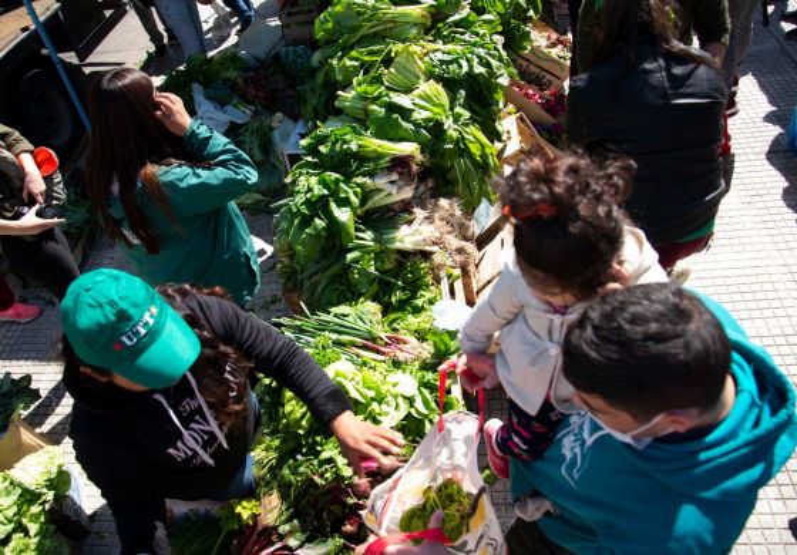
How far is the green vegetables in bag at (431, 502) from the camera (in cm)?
205.3
